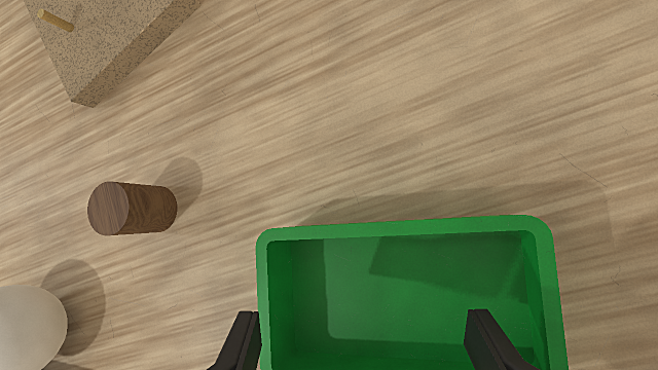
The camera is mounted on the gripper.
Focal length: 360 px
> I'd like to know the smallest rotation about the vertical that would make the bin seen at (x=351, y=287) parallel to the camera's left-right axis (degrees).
About 3 degrees
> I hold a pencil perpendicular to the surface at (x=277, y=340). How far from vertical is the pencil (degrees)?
About 90 degrees
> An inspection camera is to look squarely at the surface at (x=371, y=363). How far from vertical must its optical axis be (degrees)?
About 90 degrees
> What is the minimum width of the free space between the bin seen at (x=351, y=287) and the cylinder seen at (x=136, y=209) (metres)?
About 0.086 meters
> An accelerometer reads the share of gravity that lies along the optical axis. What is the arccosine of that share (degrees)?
About 18 degrees
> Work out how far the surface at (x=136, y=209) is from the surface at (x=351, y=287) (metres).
About 0.139 meters
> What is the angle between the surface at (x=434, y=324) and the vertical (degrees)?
About 90 degrees
